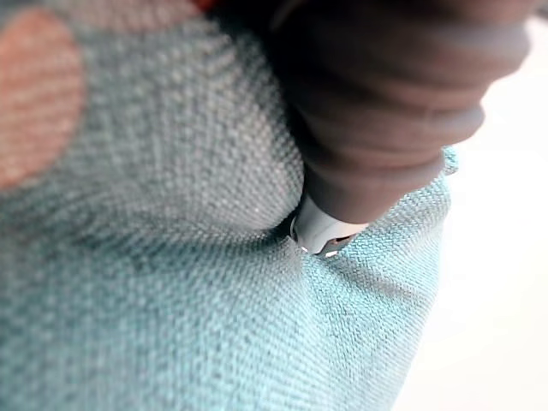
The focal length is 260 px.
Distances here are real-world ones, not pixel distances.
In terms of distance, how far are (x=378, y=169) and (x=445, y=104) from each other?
0.064ft

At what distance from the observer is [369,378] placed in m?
0.101

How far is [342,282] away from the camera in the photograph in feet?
0.340

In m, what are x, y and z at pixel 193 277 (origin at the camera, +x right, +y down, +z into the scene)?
(-0.021, 0.016, 0.064)

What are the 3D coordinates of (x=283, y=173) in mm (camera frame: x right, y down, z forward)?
(1, -11, 70)

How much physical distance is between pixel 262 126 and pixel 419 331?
114 mm

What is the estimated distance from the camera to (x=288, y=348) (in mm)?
78

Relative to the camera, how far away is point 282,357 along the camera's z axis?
2.99 inches

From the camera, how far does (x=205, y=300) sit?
0.064 metres

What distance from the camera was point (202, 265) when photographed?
0.218 ft

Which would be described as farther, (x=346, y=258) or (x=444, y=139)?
(x=346, y=258)

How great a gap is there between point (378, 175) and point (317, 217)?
2.1 cm

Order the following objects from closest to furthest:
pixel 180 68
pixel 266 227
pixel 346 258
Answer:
pixel 180 68 → pixel 266 227 → pixel 346 258

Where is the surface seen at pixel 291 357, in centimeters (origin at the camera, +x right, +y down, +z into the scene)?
(0.4, 4.4, 7.8)

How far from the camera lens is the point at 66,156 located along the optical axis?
4.7 centimetres

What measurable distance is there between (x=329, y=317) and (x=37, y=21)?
103 millimetres

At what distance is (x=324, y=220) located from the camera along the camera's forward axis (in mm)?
77

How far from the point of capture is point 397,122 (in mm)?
54

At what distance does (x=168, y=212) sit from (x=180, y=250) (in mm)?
10

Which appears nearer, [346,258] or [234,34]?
[234,34]

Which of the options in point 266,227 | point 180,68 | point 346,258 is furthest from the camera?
point 346,258

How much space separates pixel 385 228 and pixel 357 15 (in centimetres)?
8.1

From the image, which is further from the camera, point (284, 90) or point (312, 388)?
point (312, 388)
